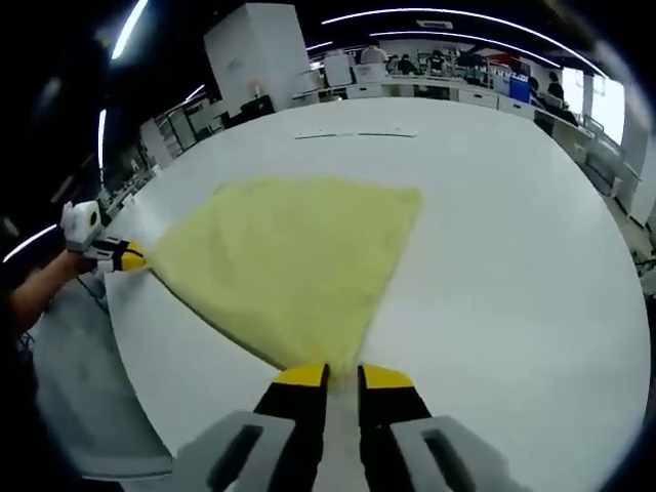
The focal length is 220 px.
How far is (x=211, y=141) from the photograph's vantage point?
0.97m

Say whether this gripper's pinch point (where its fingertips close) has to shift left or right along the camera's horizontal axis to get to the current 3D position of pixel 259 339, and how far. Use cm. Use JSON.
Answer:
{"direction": "left", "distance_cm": 6.7}

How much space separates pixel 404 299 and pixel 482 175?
226 millimetres

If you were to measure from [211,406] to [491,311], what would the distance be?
21.8 centimetres

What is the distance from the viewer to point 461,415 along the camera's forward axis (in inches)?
3.46

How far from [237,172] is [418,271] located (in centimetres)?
41.8

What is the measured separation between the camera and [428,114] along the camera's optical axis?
467mm

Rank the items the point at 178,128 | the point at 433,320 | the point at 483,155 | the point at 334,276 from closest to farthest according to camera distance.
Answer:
the point at 433,320
the point at 334,276
the point at 483,155
the point at 178,128

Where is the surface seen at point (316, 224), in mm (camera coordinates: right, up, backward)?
(-21, 36, -206)

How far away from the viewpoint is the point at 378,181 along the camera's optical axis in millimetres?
254

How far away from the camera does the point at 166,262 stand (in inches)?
9.42

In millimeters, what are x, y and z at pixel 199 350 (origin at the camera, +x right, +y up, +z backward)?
(-121, -76, -149)

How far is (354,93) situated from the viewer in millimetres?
1711

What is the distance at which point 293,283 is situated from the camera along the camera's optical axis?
16.5cm

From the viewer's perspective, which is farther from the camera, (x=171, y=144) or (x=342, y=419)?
(x=171, y=144)

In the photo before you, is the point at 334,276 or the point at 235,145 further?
the point at 235,145

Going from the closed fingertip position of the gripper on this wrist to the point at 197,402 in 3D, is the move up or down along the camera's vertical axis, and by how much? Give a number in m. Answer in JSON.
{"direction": "down", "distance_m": 0.055}

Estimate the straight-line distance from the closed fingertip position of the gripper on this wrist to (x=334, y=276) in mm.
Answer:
59

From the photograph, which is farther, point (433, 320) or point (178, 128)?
point (178, 128)

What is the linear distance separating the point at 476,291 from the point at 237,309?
0.19m

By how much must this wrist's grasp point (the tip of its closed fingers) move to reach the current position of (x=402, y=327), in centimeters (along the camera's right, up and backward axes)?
(3.1, 1.2, -0.7)

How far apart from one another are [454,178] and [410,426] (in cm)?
27.3

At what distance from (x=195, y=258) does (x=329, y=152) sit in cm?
28.3

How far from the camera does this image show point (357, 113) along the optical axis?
553mm

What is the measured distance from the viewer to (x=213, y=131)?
161.19 inches

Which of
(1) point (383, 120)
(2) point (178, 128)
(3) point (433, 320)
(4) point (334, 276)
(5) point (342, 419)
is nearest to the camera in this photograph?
(5) point (342, 419)

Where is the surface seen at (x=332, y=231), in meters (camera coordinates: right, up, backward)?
(-0.005, 0.029, -0.195)
